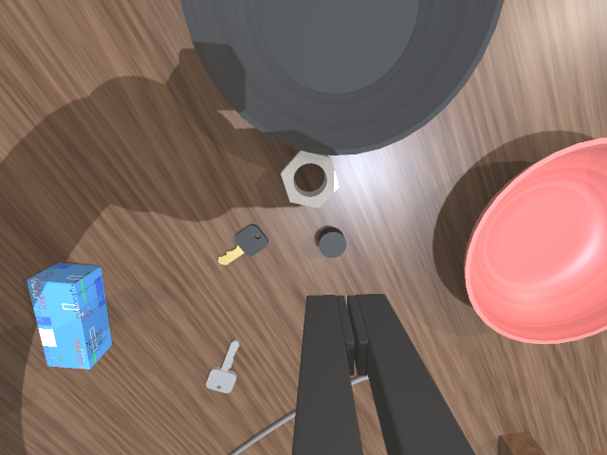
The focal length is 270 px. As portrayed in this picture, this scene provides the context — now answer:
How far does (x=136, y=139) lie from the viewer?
174mm

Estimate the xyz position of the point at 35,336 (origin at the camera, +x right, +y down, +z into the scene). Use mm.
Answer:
(-218, 88, 221)

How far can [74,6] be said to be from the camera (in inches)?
5.95

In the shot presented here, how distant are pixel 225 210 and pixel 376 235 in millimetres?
109

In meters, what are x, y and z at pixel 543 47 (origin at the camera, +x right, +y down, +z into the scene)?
(0.142, -0.106, 0.161)

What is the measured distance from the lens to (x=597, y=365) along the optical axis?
9.44 inches

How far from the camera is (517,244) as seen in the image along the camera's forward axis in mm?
197

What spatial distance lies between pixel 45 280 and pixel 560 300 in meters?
0.362

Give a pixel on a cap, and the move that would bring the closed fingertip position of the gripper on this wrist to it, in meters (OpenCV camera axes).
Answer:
[331,242], offset (0.006, -0.016, 0.100)

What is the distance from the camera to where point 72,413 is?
0.250 meters

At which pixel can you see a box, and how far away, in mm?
(71, 315), 185 mm

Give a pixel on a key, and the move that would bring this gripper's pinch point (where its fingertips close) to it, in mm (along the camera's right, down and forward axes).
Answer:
[246,244], offset (-55, -14, 108)

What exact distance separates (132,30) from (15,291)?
209 mm

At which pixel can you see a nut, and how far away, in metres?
(316, 194), 0.173 metres

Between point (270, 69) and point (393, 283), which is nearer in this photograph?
point (270, 69)

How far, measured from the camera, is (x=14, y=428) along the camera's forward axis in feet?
0.836

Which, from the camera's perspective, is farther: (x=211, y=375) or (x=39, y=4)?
(x=211, y=375)

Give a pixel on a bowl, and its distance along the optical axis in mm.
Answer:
(544, 250), 199 mm

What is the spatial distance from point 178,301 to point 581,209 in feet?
0.987

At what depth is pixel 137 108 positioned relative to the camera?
0.168 metres

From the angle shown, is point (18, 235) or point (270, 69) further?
point (18, 235)

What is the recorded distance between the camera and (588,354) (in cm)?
23.6
